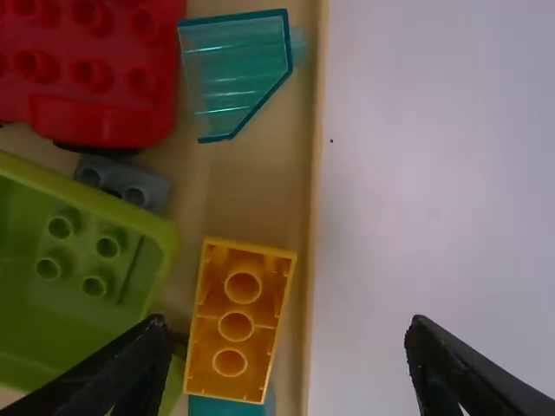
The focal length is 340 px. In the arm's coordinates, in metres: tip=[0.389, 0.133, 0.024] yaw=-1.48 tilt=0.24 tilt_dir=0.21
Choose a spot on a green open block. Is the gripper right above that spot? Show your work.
Green open block: pixel (52, 277)
Spot straight below the gripper: (288, 293)
Error right in the image ≈ -0.086 m
Error up in the image ≈ 0.005 m
Image right, in the arm's axes = (cos(yaw), sin(yaw)) = (cos(-1.48), sin(-1.48)) = (0.091, -0.996)
Image up, in the arm's axes = (-sin(yaw), cos(yaw)) = (0.996, 0.091)
Move = error right · image right + error up · image up = -0.086 · (0.091, -0.996) + 0.005 · (0.996, 0.091) = (-0.003, 0.086) m
New position = tip + move = (0.389, 0.133) + (-0.003, 0.086) = (0.386, 0.219) m
Distance to move = √((-0.003)² + 0.086²) = 0.086 m
Lined up (within 0.02 m)? 0.086 ≥ 0.02, so no
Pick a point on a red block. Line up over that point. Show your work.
Red block: pixel (96, 78)
Spot straight below the gripper: (288, 293)
Error right in the image ≈ -0.053 m
Error up in the image ≈ 0.070 m
Image right, in the arm's axes = (cos(yaw), sin(yaw)) = (cos(-1.48), sin(-1.48)) = (0.091, -0.996)
Image up, in the arm's axes = (-sin(yaw), cos(yaw)) = (0.996, 0.091)
Move = error right · image right + error up · image up = -0.053 · (0.091, -0.996) + 0.070 · (0.996, 0.091) = (0.065, 0.059) m
New position = tip + move = (0.389, 0.133) + (0.065, 0.059) = (0.454, 0.192) m
Distance to move = √(0.065² + 0.059²) = 0.088 m
Lined up before the move (within 0.02 m)? 0.088 ≥ 0.02, so no
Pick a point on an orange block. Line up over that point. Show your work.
Orange block: pixel (236, 321)
Spot straight below the gripper: (288, 293)
Error right in the image ≈ -0.019 m
Error up in the image ≈ -0.012 m
Image right, in the arm's axes = (cos(yaw), sin(yaw)) = (cos(-1.48), sin(-1.48)) = (0.091, -0.996)
Image up, in the arm's axes = (-sin(yaw), cos(yaw)) = (0.996, 0.091)
Move = error right · image right + error up · image up = -0.019 · (0.091, -0.996) + (-0.012) · (0.996, 0.091) = (-0.014, 0.018) m
New position = tip + move = (0.389, 0.133) + (-0.014, 0.018) = (0.375, 0.151) m
Distance to move = √((-0.014)² + 0.018²) = 0.023 m
Lined up before the move (within 0.02 m)? 0.023 ≥ 0.02, so no
